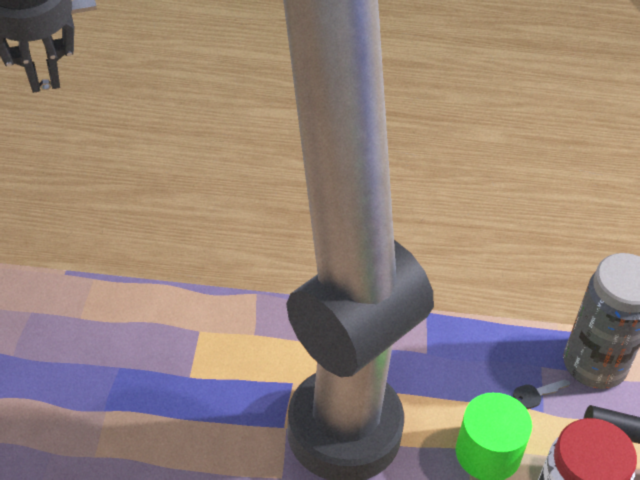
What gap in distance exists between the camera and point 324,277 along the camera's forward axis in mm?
835

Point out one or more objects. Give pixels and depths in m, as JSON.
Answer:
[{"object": "key", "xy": [535, 394], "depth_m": 1.049}]

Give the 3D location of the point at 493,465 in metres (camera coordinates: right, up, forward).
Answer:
(0.144, -0.187, 0.972)

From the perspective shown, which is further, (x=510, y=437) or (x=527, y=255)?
(x=527, y=255)

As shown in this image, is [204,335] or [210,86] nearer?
[204,335]

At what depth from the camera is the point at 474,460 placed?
0.978m

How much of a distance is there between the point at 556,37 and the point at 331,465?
1.598 metres

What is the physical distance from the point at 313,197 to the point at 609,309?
12.64 inches

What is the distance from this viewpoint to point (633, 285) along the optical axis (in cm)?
97.4

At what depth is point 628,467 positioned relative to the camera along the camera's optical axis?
865 mm

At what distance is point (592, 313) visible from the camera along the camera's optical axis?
0.995 metres

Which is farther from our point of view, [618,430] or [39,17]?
[39,17]

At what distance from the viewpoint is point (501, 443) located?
0.961 metres

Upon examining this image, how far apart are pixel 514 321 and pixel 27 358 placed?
44.9cm

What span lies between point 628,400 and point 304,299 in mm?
367

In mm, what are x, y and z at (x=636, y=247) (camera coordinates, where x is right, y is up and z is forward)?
(541, -13, 2010)

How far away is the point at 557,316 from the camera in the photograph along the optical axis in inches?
74.91

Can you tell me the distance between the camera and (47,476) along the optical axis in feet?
3.195
